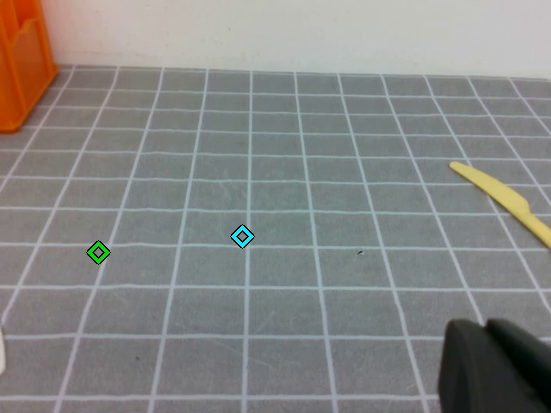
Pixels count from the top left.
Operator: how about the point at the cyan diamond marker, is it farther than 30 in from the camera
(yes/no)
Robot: no
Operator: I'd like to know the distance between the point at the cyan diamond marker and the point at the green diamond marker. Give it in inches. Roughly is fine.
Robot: My estimate is 4 in.
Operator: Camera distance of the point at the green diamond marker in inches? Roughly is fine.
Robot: Close to 14 in.
